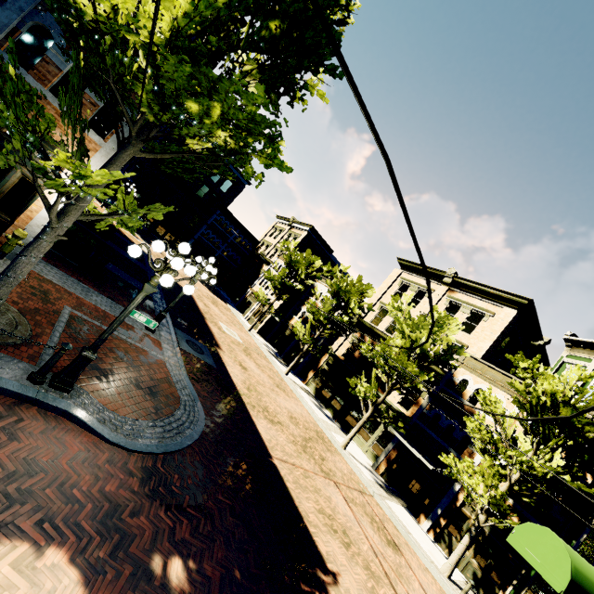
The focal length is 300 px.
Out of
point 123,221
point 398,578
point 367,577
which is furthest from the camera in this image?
point 398,578

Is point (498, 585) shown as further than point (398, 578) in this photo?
Yes

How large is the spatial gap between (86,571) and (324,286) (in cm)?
3016

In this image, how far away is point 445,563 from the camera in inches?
494

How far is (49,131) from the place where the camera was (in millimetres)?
6051

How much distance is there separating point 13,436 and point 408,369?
1634 centimetres

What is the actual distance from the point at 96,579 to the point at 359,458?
17571 mm

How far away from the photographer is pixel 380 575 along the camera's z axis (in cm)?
891

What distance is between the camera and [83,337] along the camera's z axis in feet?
25.6

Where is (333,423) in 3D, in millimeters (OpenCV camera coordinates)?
(2721, 9404, 22047)

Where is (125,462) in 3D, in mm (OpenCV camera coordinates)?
(-3225, 3120, 5594)

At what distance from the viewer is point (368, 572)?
28.3ft

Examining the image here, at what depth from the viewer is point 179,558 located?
15.7 ft

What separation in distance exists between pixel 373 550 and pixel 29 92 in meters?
15.4

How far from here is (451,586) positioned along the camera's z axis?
39.1 feet

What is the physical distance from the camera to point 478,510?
1289 centimetres

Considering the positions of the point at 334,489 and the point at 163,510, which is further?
the point at 334,489

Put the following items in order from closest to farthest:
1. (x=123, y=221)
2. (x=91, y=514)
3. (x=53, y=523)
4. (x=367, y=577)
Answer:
(x=53, y=523) → (x=91, y=514) → (x=123, y=221) → (x=367, y=577)

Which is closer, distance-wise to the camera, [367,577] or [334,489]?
[367,577]

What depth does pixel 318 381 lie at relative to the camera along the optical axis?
1059 inches

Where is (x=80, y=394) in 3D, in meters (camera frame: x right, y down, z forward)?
(-4.37, 1.98, 5.99)

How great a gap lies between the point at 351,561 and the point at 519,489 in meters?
9.55

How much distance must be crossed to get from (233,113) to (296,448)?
40.1 feet
